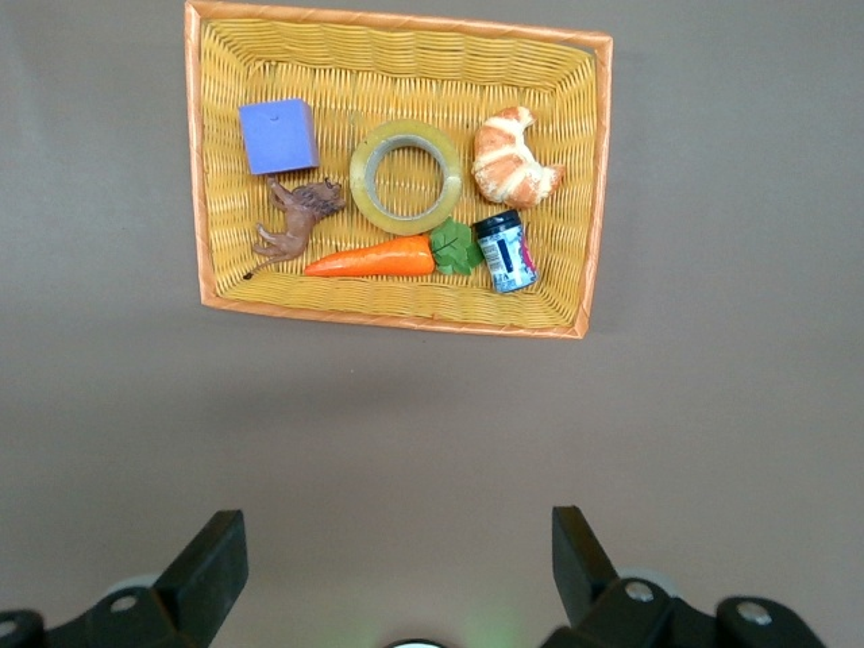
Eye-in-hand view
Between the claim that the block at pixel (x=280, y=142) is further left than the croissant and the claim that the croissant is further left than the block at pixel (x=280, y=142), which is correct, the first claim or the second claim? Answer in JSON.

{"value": "the first claim"}

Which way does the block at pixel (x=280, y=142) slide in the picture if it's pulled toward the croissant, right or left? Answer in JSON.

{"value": "right"}

